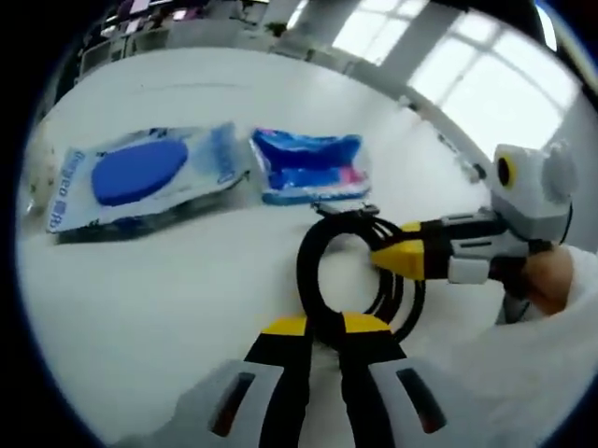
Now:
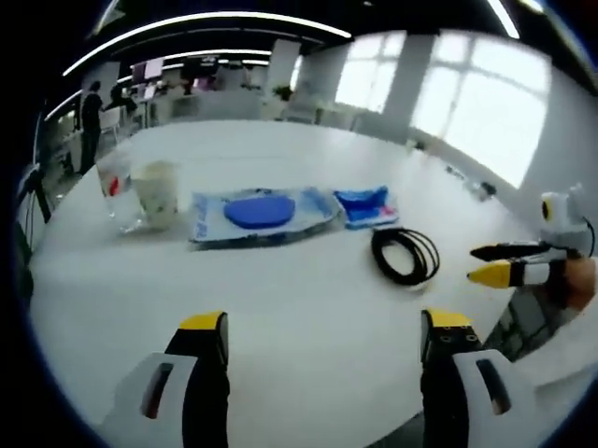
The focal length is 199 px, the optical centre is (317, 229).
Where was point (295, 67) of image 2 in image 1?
[298, 8]
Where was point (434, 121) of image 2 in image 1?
[434, 87]
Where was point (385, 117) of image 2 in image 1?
[382, 70]
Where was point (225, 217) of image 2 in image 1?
[91, 185]
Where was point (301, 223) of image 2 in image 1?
[176, 194]
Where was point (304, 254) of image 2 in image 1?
[166, 258]
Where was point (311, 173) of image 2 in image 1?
[252, 104]
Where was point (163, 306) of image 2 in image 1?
out of view
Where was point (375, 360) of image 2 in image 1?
out of view
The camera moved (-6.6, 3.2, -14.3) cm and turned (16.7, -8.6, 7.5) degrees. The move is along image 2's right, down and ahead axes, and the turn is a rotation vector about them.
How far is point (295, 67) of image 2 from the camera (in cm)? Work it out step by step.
In image 1: (298, 8)
Lens distortion: too large to triangulate
Depth by eye ≈ 397.2 cm
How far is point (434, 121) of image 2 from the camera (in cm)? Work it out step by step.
In image 1: (434, 87)
Lens distortion: too large to triangulate
Depth by eye ≈ 196.4 cm
